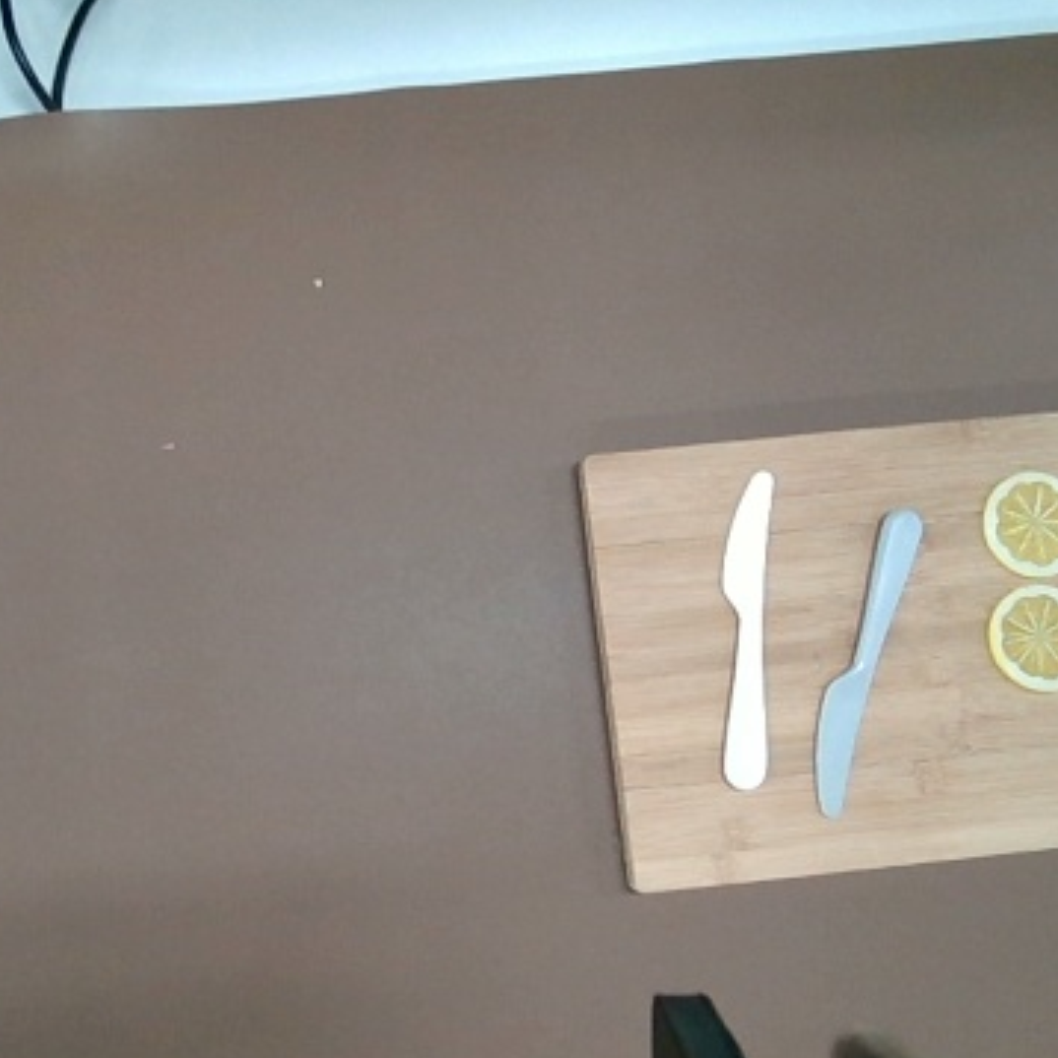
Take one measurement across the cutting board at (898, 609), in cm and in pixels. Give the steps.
True size ≈ 23.7 cm
Edges: (879, 430), (927, 862)
Size in the image = √((927 − 879)² + (862 − 430)²) = 435 px
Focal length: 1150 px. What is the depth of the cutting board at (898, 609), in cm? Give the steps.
Distance = focal length × true size / size in the image = 1150 × 23.7 / 435 = 62.7 cm
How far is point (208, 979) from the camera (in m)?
0.607
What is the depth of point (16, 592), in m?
0.629
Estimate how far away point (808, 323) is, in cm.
65.3
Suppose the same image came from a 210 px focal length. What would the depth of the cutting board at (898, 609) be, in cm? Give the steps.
Distance = focal length × true size / size in the image = 210 × 23.7 / 435 = 11.4 cm
